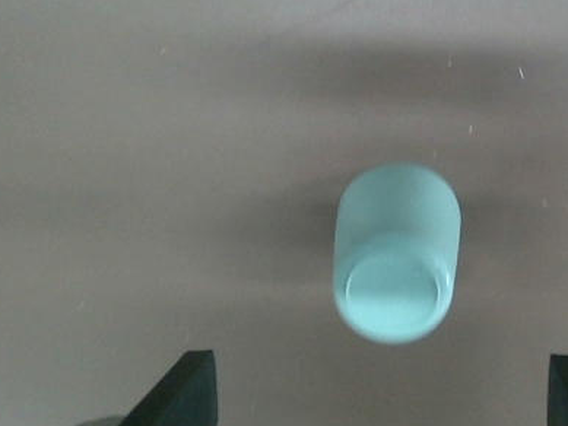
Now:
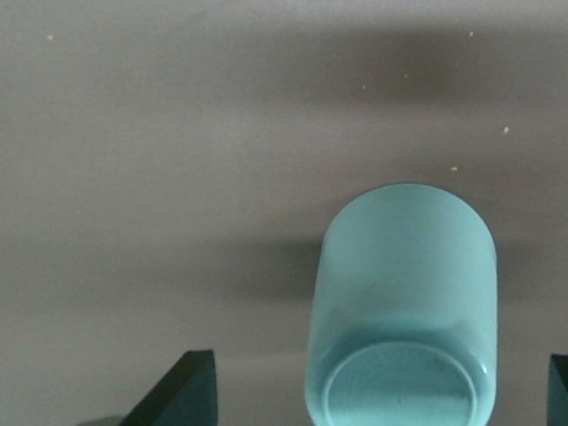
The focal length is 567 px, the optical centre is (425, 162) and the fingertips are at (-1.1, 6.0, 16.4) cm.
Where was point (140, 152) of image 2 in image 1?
[209, 133]
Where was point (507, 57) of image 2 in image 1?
[490, 76]
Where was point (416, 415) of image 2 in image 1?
[403, 299]
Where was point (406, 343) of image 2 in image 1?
[398, 254]
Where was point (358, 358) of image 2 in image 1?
[368, 264]
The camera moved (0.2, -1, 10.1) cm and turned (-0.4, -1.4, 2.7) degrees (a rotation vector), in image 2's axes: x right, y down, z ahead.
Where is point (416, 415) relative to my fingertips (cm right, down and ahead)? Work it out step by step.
In image 1: (403, 299)
Lens distortion: small
Corrected for the turn = (403, 299) rotated by (0.4, 1.4, -2.7) degrees = (423, 295)
Parallax in y = 295 - 415 = -120 px
Pixels from centre = 295 - 162 = 133 px
Depth = (focal length * move down - pixels from centre * move ahead) / parallax = (567 * (-1) - 133 * 10.1) / (-120) = (-567 - 1343.3) / (-120) = -1910.3 / (-120) = 15.9 cm
Right of the camera = (x - centre x) * depth / focal length = (416 - 425) * 15.9 / 567 = -0.3 cm
Down from the camera = (y - centre y) * depth / focal length = (415 - 162) * 15.9 / 567 = 7.1 cm
From the fingertips = (right, down, depth) - fingertips = (-0.3, 7.1, 15.9) - (-1.1, 6.0, 16.4) = (0.8, 1.1, -0.5) cm
Between the fingers? maybe
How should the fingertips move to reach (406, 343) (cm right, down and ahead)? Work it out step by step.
In image 1: (398, 254)
Lens distortion: small
Corrected for the turn = (398, 254) rotated by (0.4, 1.4, -2.7) degrees = (416, 251)
Parallax in y = 251 - 343 = -92 px
Pixels from centre = 251 - 162 = 89 px
Depth = (focal length * move down - pixels from centre * move ahead) / parallax = (567 * (-1) - 89 * 10.1) / (-92) = (-567 - 898.9) / (-92) = -1465.9 / (-92) = 15.9 cm
Right of the camera = (x - centre x) * depth / focal length = (406 - 425) * 15.9 / 567 = -0.5 cm
Down from the camera = (y - centre y) * depth / focal length = (343 - 162) * 15.9 / 567 = 5.1 cm
From the fingertips = (right, down, depth) - fingertips = (-0.5, 5.1, 15.9) - (-1.1, 6.0, 16.4) = (0.6, -0.9, -0.5) cm
Between the fingers? yes
